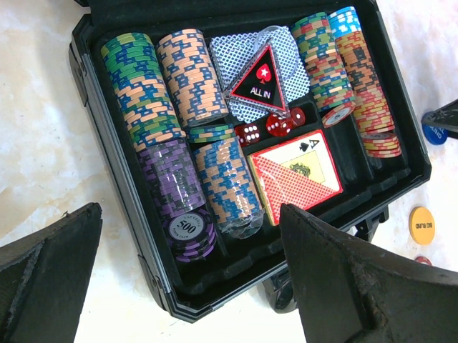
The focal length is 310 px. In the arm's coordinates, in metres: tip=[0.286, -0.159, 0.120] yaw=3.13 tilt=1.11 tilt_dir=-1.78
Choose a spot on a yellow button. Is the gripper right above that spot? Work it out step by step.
Yellow button: at (421, 223)
Where the gripper would land: (154, 217)
Gap right in the image ≈ 0.366 m
Gap up in the image ≈ 0.004 m
Image right, in the arm's axes = (cos(yaw), sin(yaw)) = (cos(3.13), sin(3.13)) = (-1.000, 0.012)
Image up, in the arm's axes = (-sin(yaw), cos(yaw)) = (-0.012, -1.000)
Move = gap right × image right + gap up × image up = 0.366 × (-1.000, 0.012) + 0.004 × (-0.012, -1.000) = (-0.366, 0.000) m
Target = tip + move = (0.286, -0.159) + (-0.366, 0.000) = (-0.080, -0.159) m
Length of the move = √((-0.366)² + 0.000²) = 0.366 m
Lined up (within 0.02 m)? 0.366 ≥ 0.02, so no
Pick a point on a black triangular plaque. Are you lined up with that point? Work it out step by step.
Black triangular plaque: at (257, 89)
Where the gripper would land: (154, 217)
Gap right in the image ≈ 0.089 m
Gap up in the image ≈ 0.111 m
Image right, in the arm's axes = (cos(yaw), sin(yaw)) = (cos(3.13), sin(3.13)) = (-1.000, 0.012)
Image up, in the arm's axes = (-sin(yaw), cos(yaw)) = (-0.012, -1.000)
Move = gap right × image right + gap up × image up = 0.089 × (-1.000, 0.012) + 0.111 × (-0.012, -1.000) = (-0.090, -0.110) m
Target = tip + move = (0.286, -0.159) + (-0.090, -0.110) = (0.196, -0.269) m
Length of the move = √((-0.090)² + (-0.110)²) = 0.142 m
Lined up (within 0.02 m)? 0.142 ≥ 0.02, so no
